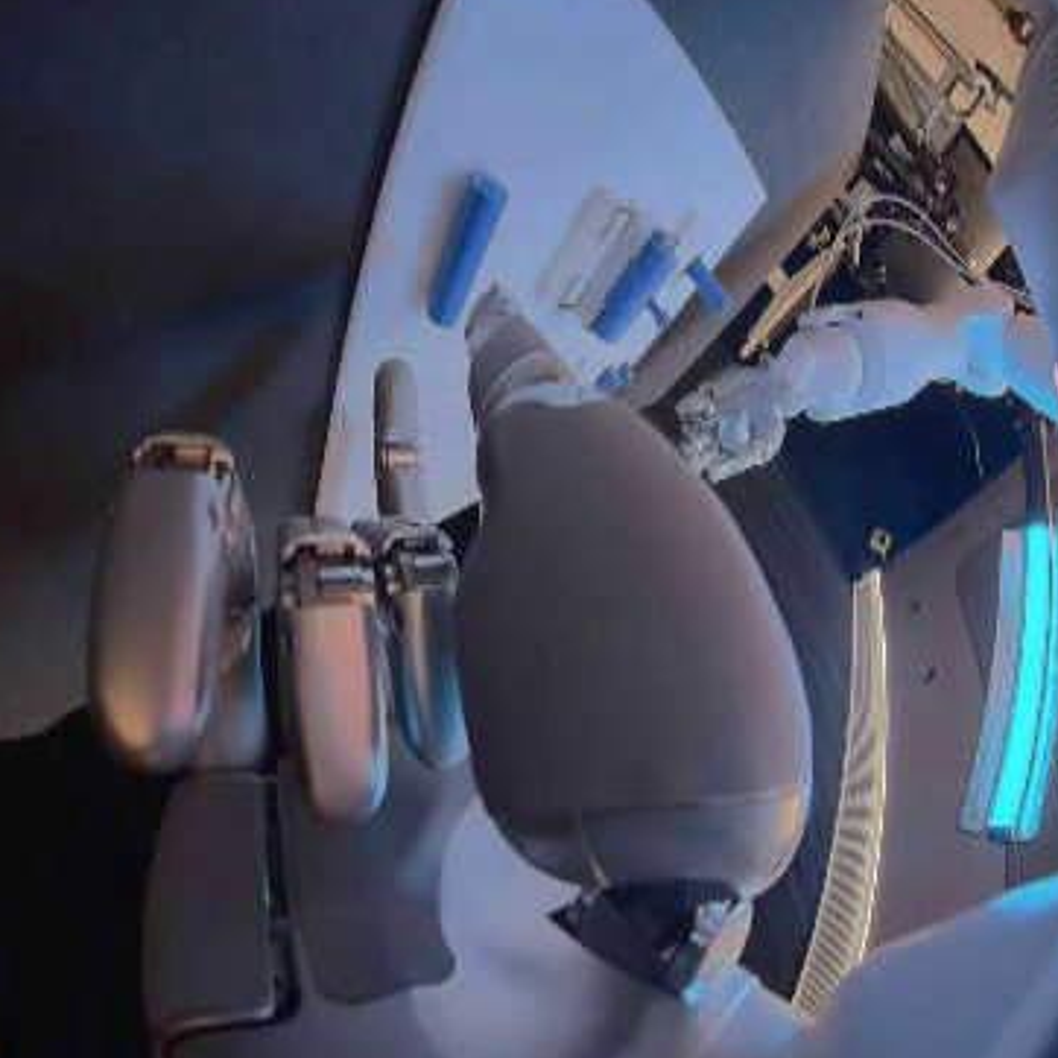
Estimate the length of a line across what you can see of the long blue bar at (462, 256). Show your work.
Physical span: about 4.9 cm
Edge pixels: (439, 321), (492, 176)
Span in pixels = sqrt((492 - 439)^2 + (321 - 176)^2) = 154 px
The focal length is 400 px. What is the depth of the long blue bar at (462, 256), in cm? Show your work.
Depth = focal length * physical span / span in pixels = 400 * 4.9 / 154 = 12.7 cm
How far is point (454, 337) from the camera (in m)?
0.19
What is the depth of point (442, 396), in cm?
22.8
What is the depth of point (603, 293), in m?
0.21
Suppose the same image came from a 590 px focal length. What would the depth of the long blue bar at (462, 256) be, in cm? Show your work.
Depth = focal length * physical span / span in pixels = 590 * 4.9 / 154 = 18.8 cm
